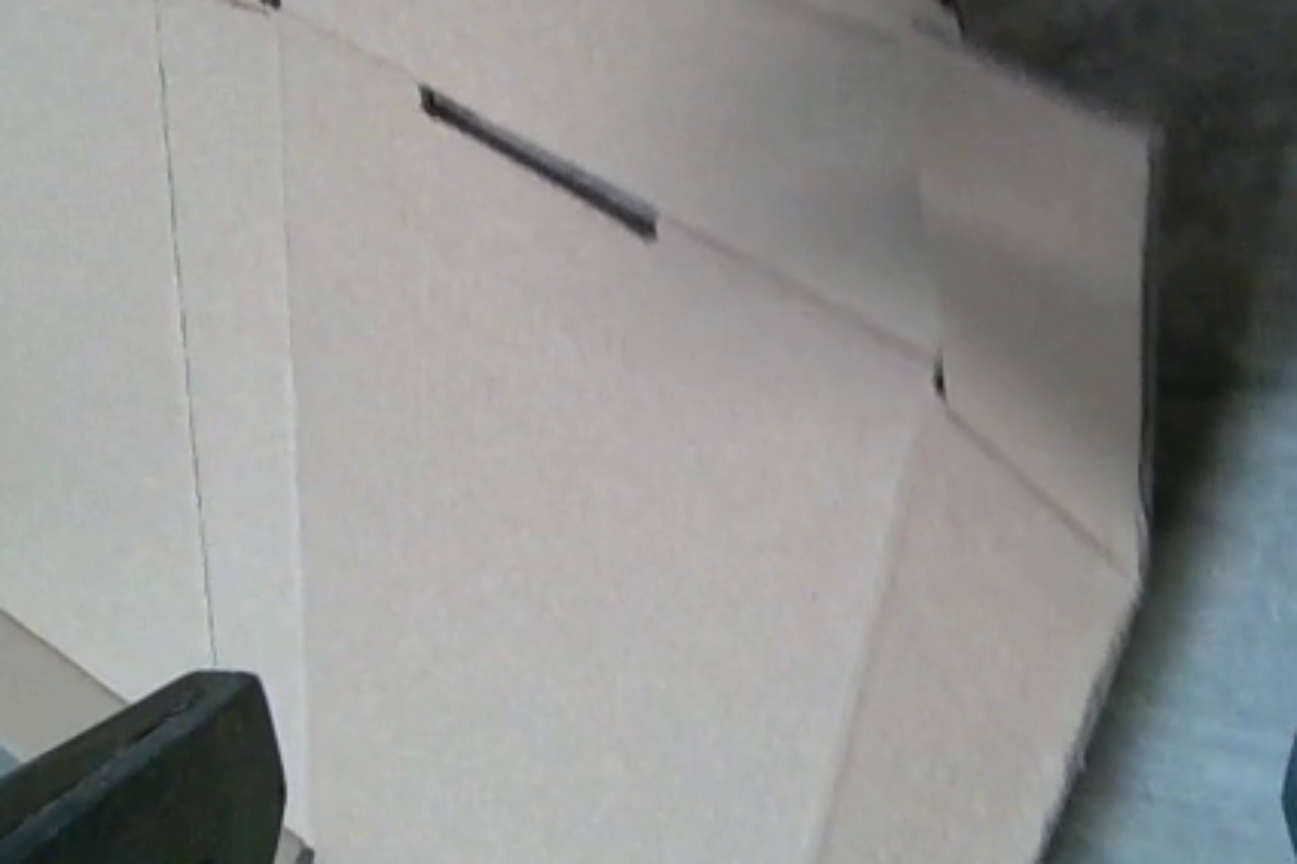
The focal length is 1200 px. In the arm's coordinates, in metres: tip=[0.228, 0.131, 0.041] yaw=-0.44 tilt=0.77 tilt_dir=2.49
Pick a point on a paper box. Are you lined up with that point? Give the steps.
Paper box: pixel (559, 340)
Where the gripper would land, going straight down: (1002, 597)
Gap right in the image ≈ -0.070 m
Gap up in the image ≈ 0.011 m
Image right, in the arm's axes = (cos(yaw), sin(yaw)) = (cos(-0.44), sin(-0.44)) = (0.905, -0.426)
Image up, in the arm's axes = (-sin(yaw), cos(yaw)) = (0.426, 0.905)
Move = gap right · image right + gap up · image up = -0.070 · (0.905, -0.426) + 0.011 · (0.426, 0.905) = (-0.059, 0.040) m
New position = tip + move = (0.228, 0.131) + (-0.059, 0.040) = (0.169, 0.171) m
Distance to move = √((-0.059)² + 0.040²) = 0.071 m
Lined up (within 0.02 m)? 0.071 ≥ 0.02, so no
